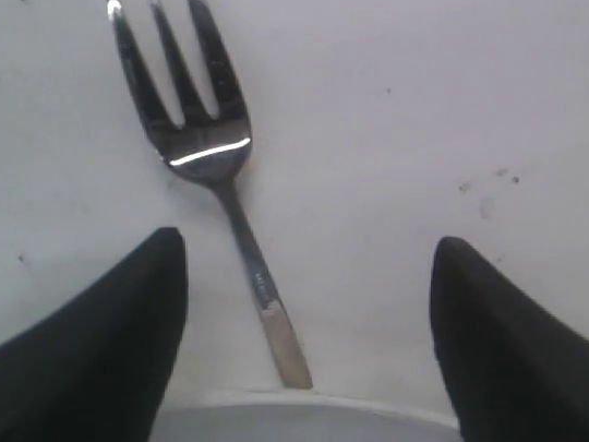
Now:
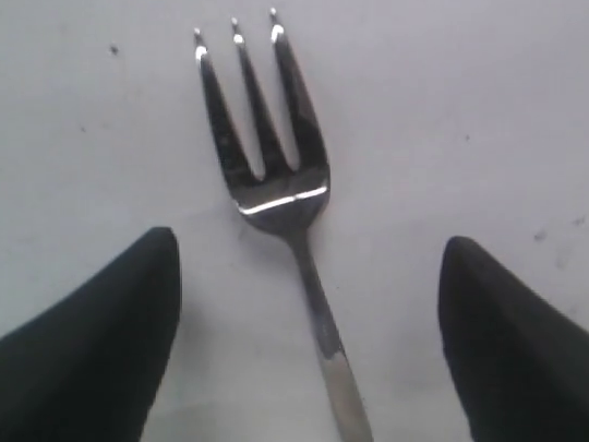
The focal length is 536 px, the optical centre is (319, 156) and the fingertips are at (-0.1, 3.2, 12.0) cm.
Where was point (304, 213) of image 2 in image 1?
[229, 163]
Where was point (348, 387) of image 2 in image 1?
[287, 336]
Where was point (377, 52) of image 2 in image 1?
[293, 5]
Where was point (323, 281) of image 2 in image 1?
[256, 233]
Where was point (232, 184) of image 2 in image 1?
[155, 137]
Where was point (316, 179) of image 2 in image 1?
[238, 130]
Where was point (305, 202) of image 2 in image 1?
[229, 153]
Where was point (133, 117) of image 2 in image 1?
[47, 65]
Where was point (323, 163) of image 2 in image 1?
[243, 116]
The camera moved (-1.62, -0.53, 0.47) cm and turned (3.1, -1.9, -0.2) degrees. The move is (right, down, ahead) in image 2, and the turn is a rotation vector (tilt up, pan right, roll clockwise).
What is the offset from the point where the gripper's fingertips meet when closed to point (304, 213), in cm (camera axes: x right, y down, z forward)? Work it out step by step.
Same point in image 1: (229, 163)
Lens distortion: small
Without the rotation = (229, 163) rotated by (-3.1, 1.9, 0.2) degrees = (247, 192)
Disparity in x = 247 - 304 = -57 px
Pixels from centre = 247 - 319 = -72 px
Depth = (focal length × move right - pixels from centre × move ahead) / disparity = (536 × (-1.62) - (-72) × 0.47) / (-57) = (-868.32 - (-33.84)) / (-57) = -834.48 / (-57) = 14.6 cm
Right of the camera = (x - centre x) × depth / focal length = (304 - 319) × 14.6 / 536 = -0.4 cm
Down from the camera = (y - centre y) × depth / focal length = (213 - 156) × 14.6 / 536 = 1.6 cm
From the fingertips = (right, down, depth) - fingertips = (-0.4, 1.6, 14.6) - (-0.1, 3.2, 12.0) = (-0.3, -1.6, 2.6) cm
Between the fingers? no
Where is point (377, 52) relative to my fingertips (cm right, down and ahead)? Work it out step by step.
Same point in image 1: (293, 5)
Lens distortion: small
Without the rotation = (293, 5) rotated by (-3.1, 1.9, 0.2) degrees = (311, 36)
Disparity in x = 311 - 377 = -66 px
Pixels from centre = 311 - 319 = -8 px
Depth = (focal length × move right - pixels from centre × move ahead) / disparity = (536 × (-1.62) - (-8) × 0.47) / (-66) = (-868.32 - (-3.76)) / (-66) = -864.56 / (-66) = 13.1 cm
Right of the camera = (x - centre x) × depth / focal length = (377 - 319) × 13.1 / 536 = 1.4 cm
Down from the camera = (y - centre y) × depth / focal length = (52 - 156) × 13.1 / 536 = -2.5 cm
From the fingertips = (right, down, depth) - fingertips = (1.4, -2.5, 13.1) - (-0.1, 3.2, 12.0) = (1.5, -5.7, 1.1) cm
Between the fingers? no
